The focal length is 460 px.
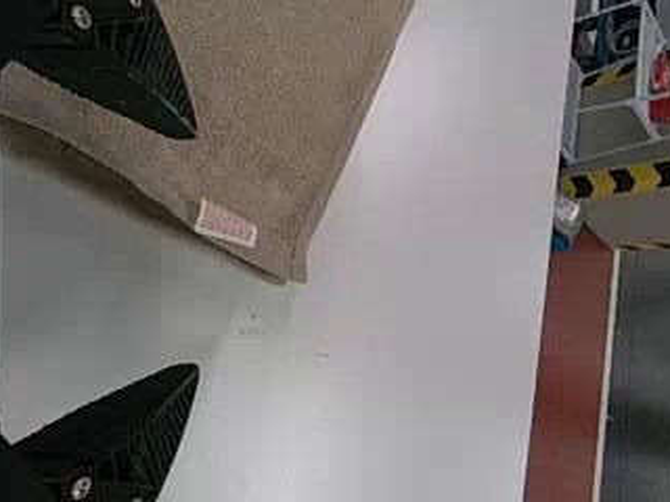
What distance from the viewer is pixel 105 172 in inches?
8.30

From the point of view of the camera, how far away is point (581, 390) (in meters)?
2.289

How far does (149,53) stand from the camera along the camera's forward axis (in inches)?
5.81

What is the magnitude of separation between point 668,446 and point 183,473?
4155 mm

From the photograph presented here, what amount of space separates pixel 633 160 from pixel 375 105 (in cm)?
215.2

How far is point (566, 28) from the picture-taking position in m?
0.533

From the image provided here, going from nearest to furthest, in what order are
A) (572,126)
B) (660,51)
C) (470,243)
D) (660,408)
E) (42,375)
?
(42,375) < (470,243) < (660,51) < (572,126) < (660,408)

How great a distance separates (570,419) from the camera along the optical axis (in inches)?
86.63

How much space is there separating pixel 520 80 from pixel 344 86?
0.258 m

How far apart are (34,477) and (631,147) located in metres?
2.427

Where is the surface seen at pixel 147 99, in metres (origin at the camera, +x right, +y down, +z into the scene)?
(-0.063, -0.051, 0.159)

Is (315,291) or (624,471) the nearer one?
(315,291)

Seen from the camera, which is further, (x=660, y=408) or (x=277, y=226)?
(x=660, y=408)

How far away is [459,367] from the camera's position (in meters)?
0.364

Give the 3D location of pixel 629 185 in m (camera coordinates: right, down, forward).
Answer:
(1.380, -0.310, 2.002)

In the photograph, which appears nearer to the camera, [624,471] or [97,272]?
[97,272]

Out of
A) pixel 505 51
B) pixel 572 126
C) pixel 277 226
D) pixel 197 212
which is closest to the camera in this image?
pixel 197 212

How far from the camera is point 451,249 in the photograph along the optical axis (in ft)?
1.198

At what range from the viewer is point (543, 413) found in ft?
6.660

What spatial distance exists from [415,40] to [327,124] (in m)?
0.132

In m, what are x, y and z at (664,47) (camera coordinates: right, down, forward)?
(1.539, -0.956, 1.967)

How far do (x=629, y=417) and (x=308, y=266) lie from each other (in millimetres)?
3230

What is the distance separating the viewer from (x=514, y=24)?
0.452m
